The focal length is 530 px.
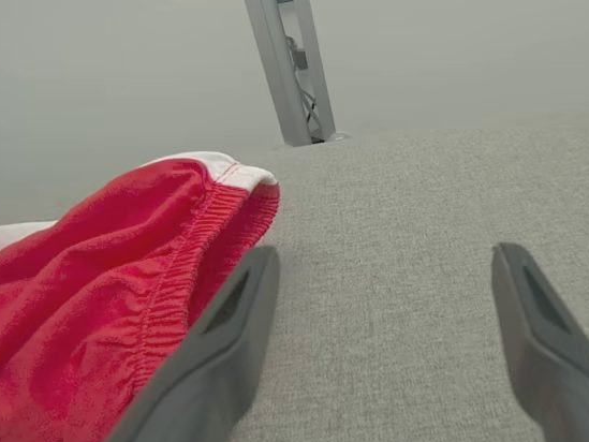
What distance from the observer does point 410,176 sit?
31.1 cm

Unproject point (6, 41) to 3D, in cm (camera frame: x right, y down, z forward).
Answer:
(-32.0, -20.2, 62.7)

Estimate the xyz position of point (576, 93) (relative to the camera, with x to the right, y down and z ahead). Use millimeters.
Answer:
(352, -158, 614)

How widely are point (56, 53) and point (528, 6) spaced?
54.3cm

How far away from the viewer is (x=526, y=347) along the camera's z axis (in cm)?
8.2

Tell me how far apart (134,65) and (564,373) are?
639 millimetres

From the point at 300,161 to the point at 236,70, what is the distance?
30.8 cm

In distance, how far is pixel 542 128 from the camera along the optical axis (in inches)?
13.02

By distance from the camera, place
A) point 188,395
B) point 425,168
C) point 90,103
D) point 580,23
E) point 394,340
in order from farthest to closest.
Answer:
1. point 90,103
2. point 580,23
3. point 425,168
4. point 394,340
5. point 188,395

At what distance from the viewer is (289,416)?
19.0 cm

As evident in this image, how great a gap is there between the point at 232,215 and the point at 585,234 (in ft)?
0.517

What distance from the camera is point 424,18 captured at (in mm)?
584

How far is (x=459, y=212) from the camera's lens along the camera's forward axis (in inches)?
10.47

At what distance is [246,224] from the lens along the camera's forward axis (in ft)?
0.681

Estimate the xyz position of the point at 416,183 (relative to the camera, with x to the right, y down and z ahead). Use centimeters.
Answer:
(7.0, -2.1, 30.2)

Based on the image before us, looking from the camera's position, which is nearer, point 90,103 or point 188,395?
point 188,395

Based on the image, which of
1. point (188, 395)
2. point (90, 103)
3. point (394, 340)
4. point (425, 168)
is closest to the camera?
point (188, 395)

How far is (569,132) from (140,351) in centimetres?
28.4

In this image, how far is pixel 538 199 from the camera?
0.261 meters

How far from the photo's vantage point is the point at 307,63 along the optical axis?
0.632 metres

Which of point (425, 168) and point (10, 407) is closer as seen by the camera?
point (10, 407)

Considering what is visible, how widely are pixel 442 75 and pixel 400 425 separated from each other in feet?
1.728

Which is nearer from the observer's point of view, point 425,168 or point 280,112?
point 425,168
